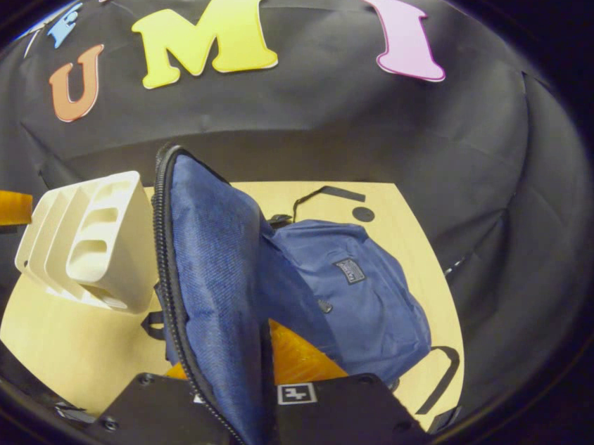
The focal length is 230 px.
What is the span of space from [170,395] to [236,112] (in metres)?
0.588

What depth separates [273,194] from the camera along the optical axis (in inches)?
23.67

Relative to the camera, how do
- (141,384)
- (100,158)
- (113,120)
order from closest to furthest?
1. (141,384)
2. (113,120)
3. (100,158)

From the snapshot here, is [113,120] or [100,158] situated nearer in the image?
[113,120]

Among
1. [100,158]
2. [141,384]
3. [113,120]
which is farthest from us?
[100,158]

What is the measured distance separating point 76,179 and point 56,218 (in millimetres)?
457

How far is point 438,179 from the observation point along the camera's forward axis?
1.882ft

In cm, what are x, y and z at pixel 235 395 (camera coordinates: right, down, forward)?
(-1.7, 6.4, 5.4)

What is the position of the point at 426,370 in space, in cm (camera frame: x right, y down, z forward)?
(21.8, 24.2, 24.5)

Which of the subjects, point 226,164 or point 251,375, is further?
point 226,164

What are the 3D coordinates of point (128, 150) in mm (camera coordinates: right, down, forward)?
(-495, -270, 543)

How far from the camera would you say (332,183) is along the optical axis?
2.058 ft

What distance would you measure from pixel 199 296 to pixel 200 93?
58.6 centimetres

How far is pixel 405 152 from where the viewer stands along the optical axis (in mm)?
542

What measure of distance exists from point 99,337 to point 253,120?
2.098 ft

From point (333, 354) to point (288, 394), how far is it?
21.4 cm

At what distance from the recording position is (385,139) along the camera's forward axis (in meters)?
0.523

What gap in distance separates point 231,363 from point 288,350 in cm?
4.6

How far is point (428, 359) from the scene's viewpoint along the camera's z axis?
259 millimetres

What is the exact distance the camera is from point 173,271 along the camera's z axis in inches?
2.69

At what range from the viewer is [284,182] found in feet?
2.093

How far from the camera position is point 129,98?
1.430 feet

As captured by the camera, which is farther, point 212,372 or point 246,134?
point 246,134
